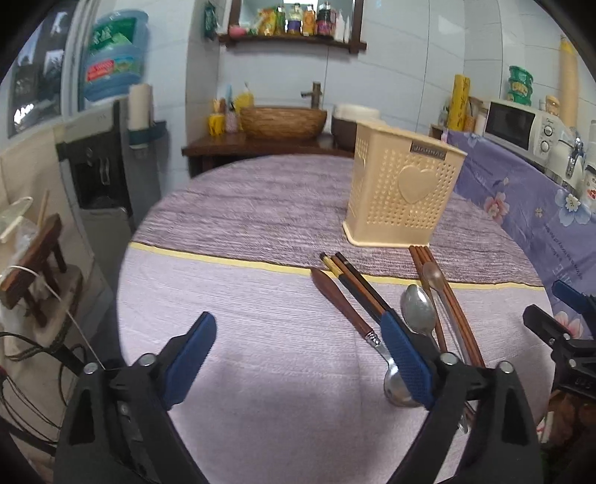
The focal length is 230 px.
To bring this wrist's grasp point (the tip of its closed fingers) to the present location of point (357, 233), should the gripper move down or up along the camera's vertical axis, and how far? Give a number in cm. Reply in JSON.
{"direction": "up", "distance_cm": 5.6}

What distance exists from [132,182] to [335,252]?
2.732 ft

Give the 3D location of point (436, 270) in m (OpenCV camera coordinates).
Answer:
(0.163, 0.024, 0.234)

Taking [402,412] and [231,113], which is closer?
[402,412]

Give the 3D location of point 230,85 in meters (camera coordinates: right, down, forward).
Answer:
(-0.368, -0.892, 0.967)

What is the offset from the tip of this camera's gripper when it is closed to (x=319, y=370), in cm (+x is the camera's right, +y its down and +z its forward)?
(1.6, 5.8, 2.8)

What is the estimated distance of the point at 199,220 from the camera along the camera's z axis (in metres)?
0.316

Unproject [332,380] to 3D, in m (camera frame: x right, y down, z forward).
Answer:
(0.026, 0.099, 0.152)

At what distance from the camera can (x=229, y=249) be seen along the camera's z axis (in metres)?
0.269

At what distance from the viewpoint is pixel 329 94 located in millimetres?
1030

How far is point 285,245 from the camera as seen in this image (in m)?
0.284

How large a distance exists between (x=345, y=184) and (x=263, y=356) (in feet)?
1.339

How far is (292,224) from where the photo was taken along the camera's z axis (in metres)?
0.326

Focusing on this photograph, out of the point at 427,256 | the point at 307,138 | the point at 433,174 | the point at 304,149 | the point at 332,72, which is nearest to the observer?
the point at 433,174

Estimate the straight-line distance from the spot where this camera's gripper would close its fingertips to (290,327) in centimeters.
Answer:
6.8

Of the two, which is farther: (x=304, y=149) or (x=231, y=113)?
(x=231, y=113)

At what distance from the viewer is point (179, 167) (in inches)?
34.03

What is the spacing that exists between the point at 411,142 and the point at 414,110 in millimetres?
1246

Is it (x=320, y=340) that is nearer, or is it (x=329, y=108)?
(x=320, y=340)

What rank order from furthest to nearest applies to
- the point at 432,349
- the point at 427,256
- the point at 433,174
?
1. the point at 427,256
2. the point at 433,174
3. the point at 432,349

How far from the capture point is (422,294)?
205 millimetres

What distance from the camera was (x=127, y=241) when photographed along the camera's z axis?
73.8 centimetres

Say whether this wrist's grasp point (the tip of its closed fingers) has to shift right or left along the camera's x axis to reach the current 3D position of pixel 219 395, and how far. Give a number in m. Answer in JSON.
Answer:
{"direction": "left", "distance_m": 0.057}

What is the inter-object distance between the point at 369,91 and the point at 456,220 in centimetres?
102.6

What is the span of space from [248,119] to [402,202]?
2.524 feet

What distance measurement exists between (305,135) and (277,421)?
91.4cm

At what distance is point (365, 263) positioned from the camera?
268 mm
